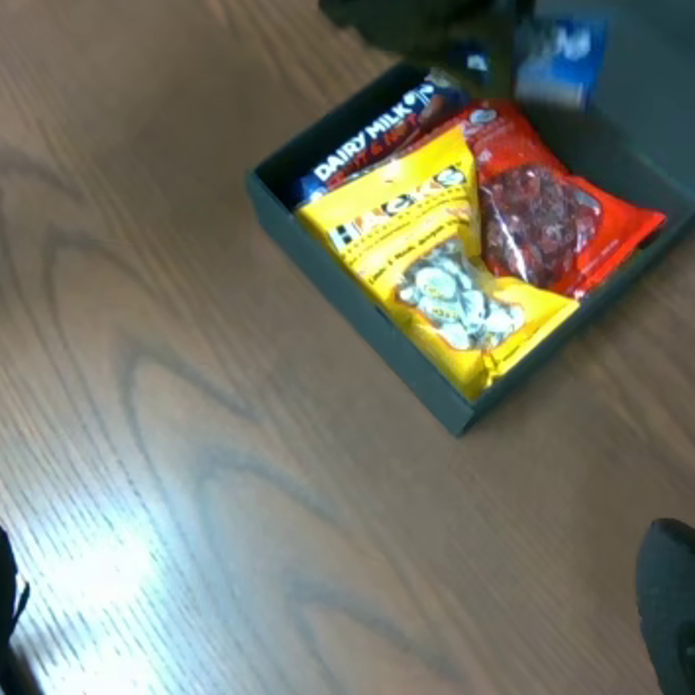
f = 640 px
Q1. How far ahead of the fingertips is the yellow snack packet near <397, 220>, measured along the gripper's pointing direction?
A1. Roughly 298 millimeters ahead of the tips.

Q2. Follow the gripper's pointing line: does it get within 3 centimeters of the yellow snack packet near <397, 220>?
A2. nope

